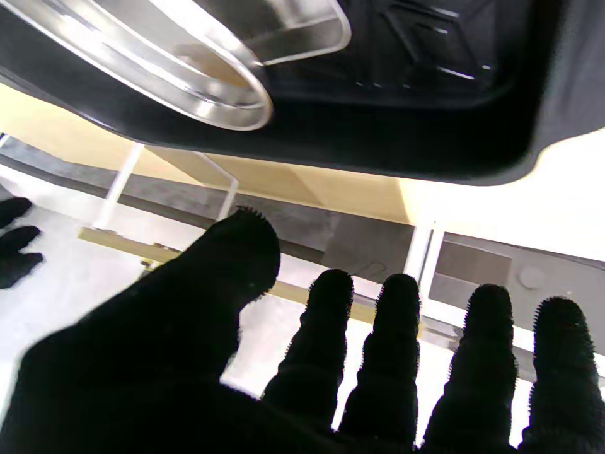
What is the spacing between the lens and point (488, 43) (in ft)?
0.572

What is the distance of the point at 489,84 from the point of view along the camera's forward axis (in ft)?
0.656

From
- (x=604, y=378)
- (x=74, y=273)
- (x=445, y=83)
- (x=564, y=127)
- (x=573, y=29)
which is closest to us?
(x=573, y=29)

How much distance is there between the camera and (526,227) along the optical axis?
367 mm

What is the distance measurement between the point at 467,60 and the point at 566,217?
0.228 meters

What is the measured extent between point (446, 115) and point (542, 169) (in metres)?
0.102

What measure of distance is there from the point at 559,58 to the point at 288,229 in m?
0.521

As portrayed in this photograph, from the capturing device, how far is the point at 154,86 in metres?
0.310

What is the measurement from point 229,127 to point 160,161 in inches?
13.46

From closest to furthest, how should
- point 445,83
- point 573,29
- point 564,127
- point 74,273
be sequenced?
1. point 573,29
2. point 564,127
3. point 445,83
4. point 74,273

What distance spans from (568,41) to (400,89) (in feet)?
0.435

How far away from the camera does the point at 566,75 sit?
0.382 feet

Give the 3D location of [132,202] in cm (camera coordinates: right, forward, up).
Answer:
(-36.9, 80.2, 5.3)

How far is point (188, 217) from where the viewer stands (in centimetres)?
74.2

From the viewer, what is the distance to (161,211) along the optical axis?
2.521 ft

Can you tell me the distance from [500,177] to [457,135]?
1.73 inches

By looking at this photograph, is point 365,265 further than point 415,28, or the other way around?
point 365,265

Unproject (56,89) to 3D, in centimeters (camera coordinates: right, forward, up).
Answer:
(-21.5, 32.7, 12.0)

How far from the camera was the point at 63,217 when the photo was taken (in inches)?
32.17

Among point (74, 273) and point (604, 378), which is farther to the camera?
point (74, 273)

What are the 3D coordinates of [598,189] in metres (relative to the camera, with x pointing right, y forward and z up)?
(0.241, 0.255, 0.031)

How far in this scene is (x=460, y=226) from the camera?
0.426 m
